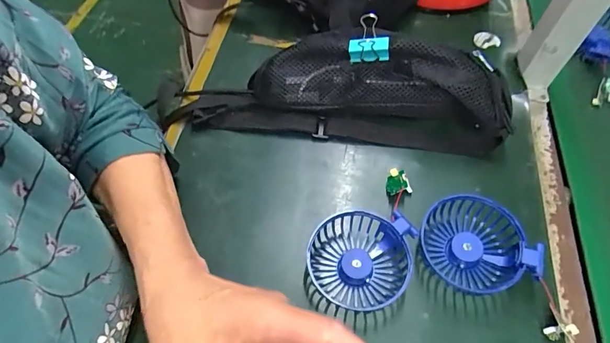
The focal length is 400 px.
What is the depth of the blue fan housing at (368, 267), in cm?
35.4
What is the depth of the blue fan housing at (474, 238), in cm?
35.7
